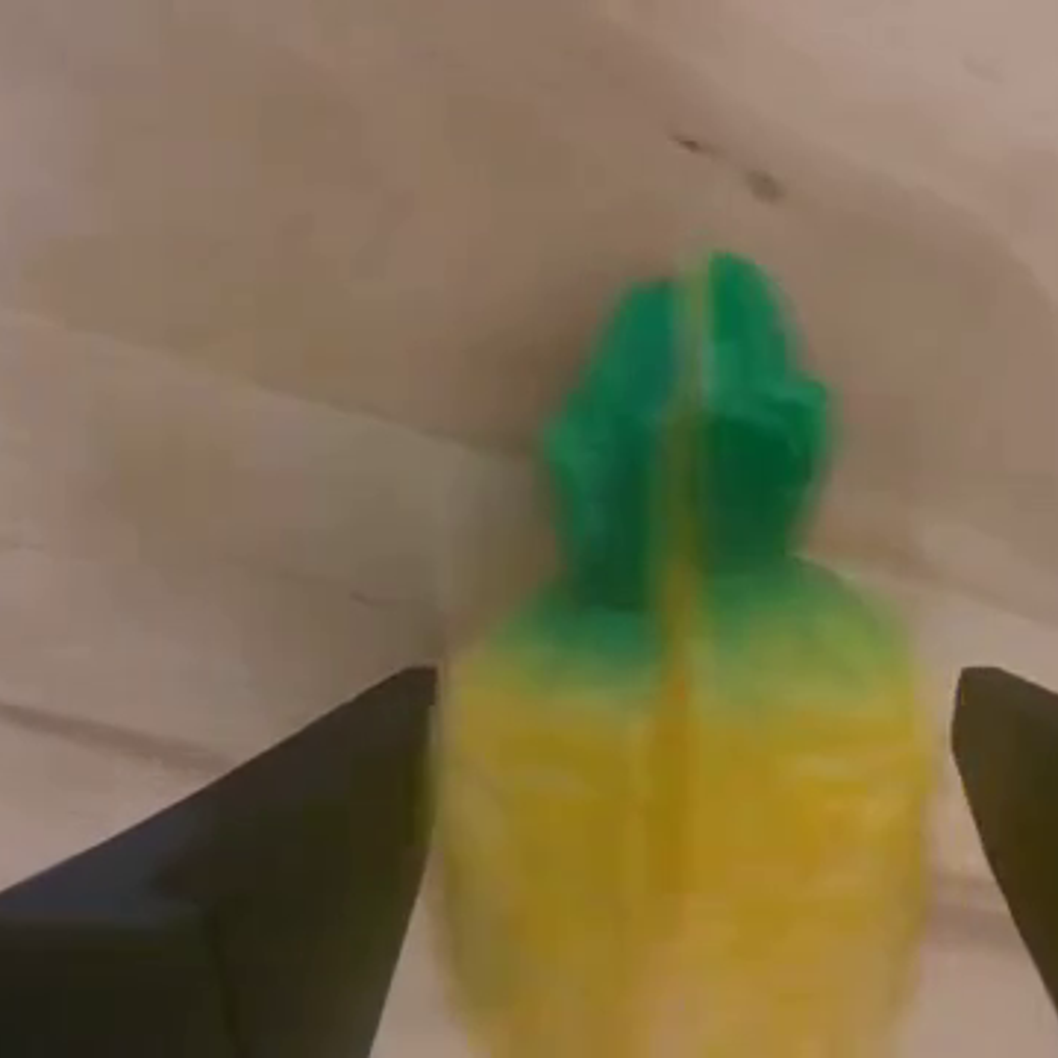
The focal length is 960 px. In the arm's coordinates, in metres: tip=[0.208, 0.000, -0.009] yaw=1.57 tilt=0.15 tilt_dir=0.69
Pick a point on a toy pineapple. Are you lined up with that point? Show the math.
Toy pineapple: at (686, 733)
Going straight down, the gripper lands at: (715, 695)
Gap right in the image ≈ -0.007 m
Gap up in the image ≈ 0.012 m, ignoring height (the point only appears below the landing spot because of the viewpoint)
Image right, in the arm's axes = (cos(yaw), sin(yaw)) = (cos(1.57), sin(1.57)) = (0.001, 1.000)
Image up, in the arm's axes = (-sin(yaw), cos(yaw)) = (-1.000, 0.001)
Move = gap right * image right + gap up * image up = -0.007 * (0.001, 1.000) + 0.012 * (-1.000, 0.001) = (-0.012, -0.007) m
Goal = tip + move = (0.208, 0.000) + (-0.012, -0.007) = (0.196, -0.007) m
Length of the move = sqrt((-0.012)^2 + (-0.007)^2) = 0.014 m
Lined up (within 0.02 m)? 0.014 < 0.02, so yes
